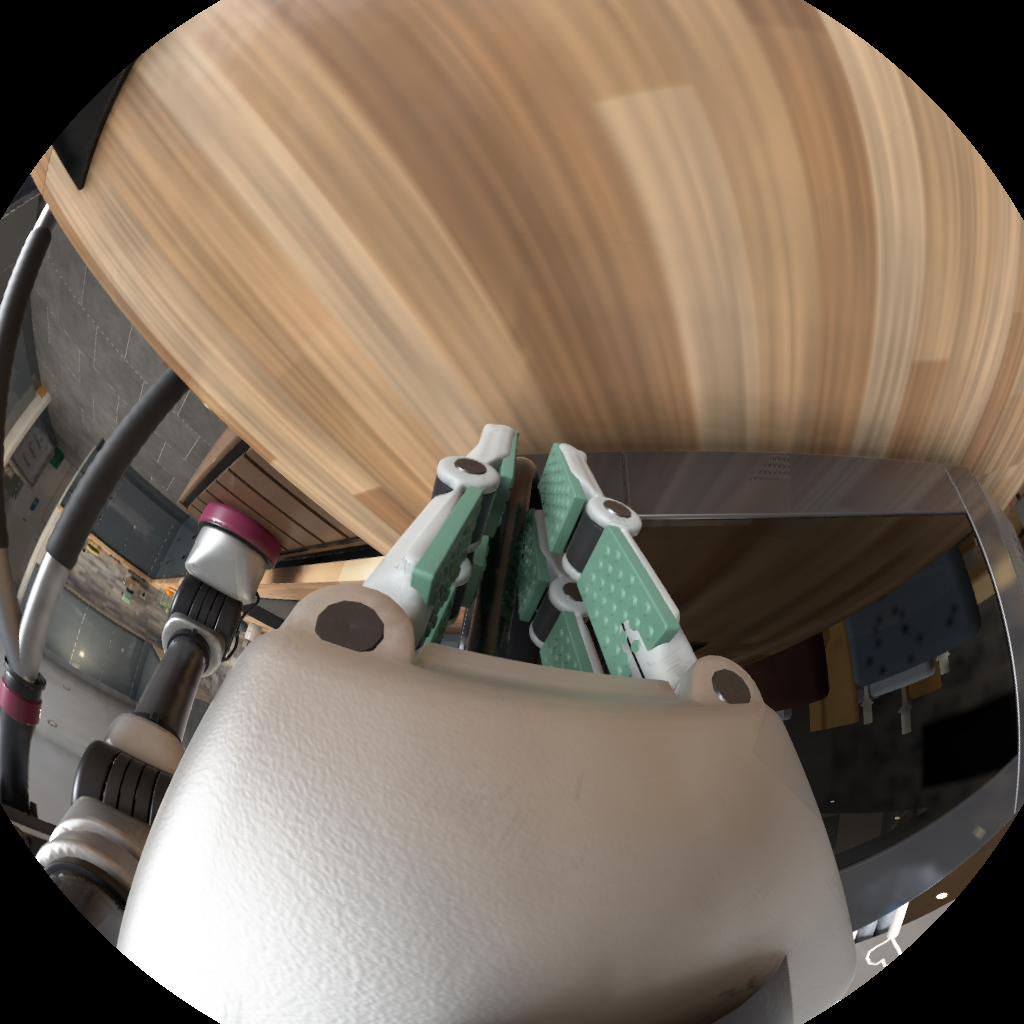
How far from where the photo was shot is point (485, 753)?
0.03m

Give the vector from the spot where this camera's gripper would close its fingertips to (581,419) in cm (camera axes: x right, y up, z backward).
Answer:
(3.8, 5.4, -7.0)

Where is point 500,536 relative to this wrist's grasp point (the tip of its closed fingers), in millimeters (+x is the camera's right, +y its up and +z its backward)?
(-6, -9, -3)

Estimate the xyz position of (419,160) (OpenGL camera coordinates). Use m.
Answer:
(-0.038, 0.143, -0.090)

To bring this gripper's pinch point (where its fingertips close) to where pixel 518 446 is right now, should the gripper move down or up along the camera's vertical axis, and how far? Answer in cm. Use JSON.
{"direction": "up", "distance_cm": 4.2}

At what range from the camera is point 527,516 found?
14.7 cm

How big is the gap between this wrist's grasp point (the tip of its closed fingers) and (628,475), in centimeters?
8.6

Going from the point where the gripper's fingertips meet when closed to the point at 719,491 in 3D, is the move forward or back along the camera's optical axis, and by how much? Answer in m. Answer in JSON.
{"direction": "forward", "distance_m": 0.037}

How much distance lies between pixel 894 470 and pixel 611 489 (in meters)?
0.21

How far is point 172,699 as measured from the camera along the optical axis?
0.748 ft

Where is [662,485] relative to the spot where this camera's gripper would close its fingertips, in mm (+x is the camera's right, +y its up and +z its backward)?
(78, 15, -47)

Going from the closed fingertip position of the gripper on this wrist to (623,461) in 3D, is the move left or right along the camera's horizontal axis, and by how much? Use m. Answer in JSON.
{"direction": "right", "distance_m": 0.061}

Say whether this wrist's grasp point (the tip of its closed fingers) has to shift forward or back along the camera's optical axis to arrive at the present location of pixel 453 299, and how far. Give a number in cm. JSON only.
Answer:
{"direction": "forward", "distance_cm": 1.8}

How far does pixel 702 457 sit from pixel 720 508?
0.119 feet

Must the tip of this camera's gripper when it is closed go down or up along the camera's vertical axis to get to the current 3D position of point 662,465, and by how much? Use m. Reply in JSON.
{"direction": "up", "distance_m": 0.026}

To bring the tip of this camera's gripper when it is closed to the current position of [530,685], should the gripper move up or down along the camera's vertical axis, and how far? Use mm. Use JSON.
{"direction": "down", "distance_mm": 21}

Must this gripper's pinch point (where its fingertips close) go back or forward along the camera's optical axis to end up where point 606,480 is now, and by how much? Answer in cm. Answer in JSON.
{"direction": "forward", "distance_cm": 5.7}

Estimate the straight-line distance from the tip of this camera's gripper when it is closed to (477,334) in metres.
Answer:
0.10

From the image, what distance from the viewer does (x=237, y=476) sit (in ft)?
1.34
